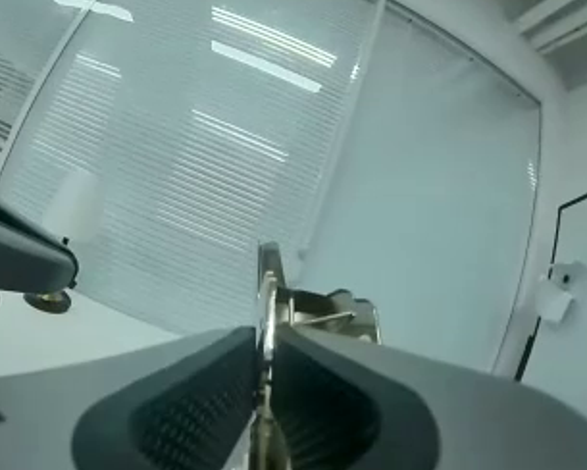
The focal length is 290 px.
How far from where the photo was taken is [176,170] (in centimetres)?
90.2

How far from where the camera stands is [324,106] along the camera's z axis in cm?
101.6

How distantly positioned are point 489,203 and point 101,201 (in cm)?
151.4

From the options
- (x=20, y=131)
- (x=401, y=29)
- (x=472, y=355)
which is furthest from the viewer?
(x=472, y=355)

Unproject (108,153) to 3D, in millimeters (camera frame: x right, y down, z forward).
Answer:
(-626, -258, 840)

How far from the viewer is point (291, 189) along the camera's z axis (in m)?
1.003

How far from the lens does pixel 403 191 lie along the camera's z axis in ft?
3.622

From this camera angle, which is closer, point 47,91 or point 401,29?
point 47,91

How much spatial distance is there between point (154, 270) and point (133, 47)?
0.820 metres

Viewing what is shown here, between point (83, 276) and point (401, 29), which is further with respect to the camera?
point (401, 29)

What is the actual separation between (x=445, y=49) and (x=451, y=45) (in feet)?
0.188

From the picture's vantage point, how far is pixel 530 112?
1.297 metres

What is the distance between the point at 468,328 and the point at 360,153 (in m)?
0.904

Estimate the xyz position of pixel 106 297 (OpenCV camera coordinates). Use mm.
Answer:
(-609, 231, 865)

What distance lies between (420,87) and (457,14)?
1.902 feet

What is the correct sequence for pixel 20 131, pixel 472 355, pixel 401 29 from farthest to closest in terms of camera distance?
pixel 472 355, pixel 401 29, pixel 20 131

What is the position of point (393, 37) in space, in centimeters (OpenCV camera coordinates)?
(47.2, -85.2, 108.2)

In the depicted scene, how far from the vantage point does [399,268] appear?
1.111 m

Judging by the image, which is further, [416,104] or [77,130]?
[416,104]

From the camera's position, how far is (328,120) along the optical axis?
1021 mm

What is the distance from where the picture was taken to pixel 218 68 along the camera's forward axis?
0.910 meters

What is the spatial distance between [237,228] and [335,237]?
34.8 cm

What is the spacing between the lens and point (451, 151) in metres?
1.158
